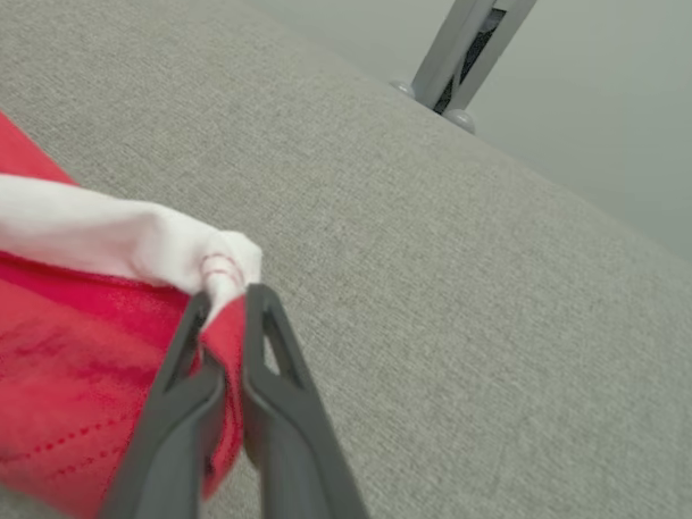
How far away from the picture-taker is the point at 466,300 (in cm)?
24.4

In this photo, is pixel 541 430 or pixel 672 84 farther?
pixel 672 84

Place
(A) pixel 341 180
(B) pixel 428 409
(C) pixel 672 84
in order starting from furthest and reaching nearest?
(C) pixel 672 84, (A) pixel 341 180, (B) pixel 428 409

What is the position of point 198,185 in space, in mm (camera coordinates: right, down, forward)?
(-58, -29, 217)

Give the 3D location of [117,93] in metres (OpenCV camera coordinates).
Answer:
(-0.100, -0.074, 0.231)

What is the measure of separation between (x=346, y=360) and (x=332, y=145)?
0.118 metres

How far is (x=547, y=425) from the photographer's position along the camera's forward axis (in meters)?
0.222

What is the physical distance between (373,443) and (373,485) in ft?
0.041

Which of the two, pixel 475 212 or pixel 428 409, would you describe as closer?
pixel 428 409

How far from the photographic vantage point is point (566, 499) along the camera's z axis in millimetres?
206

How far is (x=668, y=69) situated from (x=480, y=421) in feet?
1.419

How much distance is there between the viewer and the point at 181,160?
0.221m

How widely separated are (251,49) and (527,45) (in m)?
0.334

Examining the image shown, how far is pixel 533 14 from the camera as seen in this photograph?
52.8 cm

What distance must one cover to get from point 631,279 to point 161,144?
23.9cm

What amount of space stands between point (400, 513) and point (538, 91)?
485 millimetres

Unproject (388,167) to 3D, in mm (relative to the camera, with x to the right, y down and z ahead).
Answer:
(20, -45, 284)

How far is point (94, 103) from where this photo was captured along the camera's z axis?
0.221 m

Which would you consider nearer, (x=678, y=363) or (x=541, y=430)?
(x=541, y=430)

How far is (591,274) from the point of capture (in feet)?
0.986

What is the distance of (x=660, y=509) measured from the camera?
8.74 inches

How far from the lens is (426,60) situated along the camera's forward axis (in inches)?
23.07

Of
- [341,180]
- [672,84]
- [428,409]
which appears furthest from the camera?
[672,84]
